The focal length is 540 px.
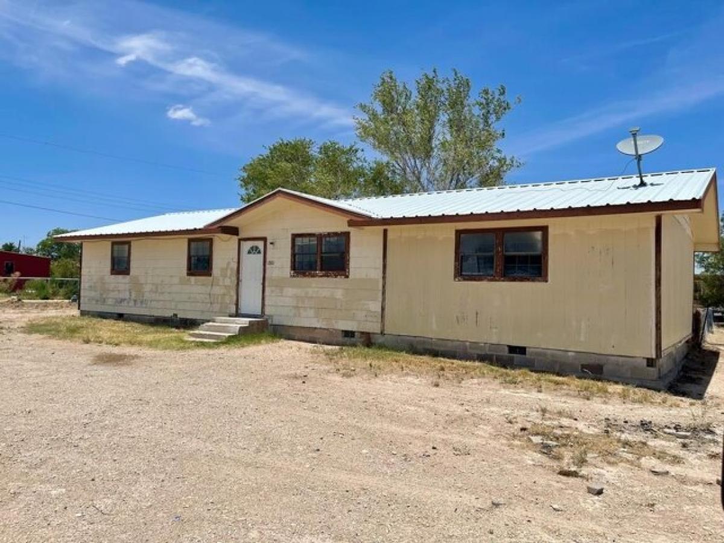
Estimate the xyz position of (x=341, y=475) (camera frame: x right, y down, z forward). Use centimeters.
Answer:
(-16, 166, 435)

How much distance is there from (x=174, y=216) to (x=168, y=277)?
4814mm

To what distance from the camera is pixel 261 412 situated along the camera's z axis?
6.27 meters

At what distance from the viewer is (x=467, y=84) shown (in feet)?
90.4

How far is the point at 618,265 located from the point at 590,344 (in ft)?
4.83

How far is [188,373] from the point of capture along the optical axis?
867cm

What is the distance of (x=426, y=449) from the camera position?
5109 millimetres

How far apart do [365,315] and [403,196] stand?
475 centimetres

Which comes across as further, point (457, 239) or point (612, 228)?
point (457, 239)

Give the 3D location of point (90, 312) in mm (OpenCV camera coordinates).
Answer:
(-9356, 1402, 18438)

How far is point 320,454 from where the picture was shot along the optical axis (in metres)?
4.86

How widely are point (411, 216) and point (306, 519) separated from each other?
8.33m

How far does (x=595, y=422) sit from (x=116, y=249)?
53.2 ft

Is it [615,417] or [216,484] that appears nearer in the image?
[216,484]

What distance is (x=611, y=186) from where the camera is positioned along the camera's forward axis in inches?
432

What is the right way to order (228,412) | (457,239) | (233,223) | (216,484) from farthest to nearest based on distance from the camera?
(233,223), (457,239), (228,412), (216,484)

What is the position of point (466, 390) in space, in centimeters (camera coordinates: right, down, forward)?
(156, 178, 801)

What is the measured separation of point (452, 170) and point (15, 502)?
2532cm

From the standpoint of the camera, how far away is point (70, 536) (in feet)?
10.5

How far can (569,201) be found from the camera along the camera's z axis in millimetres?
10047

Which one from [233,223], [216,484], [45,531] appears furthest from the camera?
[233,223]

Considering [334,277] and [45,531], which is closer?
[45,531]

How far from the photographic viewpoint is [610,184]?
11.2 metres
